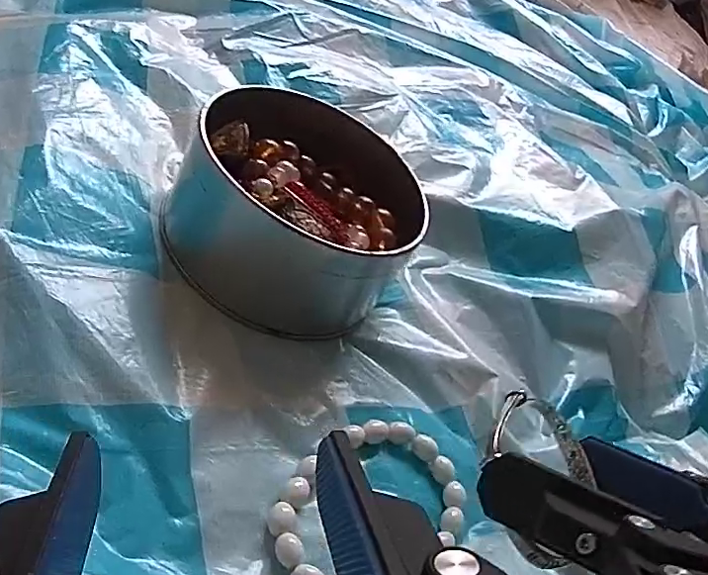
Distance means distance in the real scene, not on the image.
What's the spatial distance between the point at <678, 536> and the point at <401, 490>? 9.4 cm.
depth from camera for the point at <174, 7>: 35.1 cm.
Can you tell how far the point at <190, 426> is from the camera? 17.4 cm.
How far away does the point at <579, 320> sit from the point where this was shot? 28.6 cm.
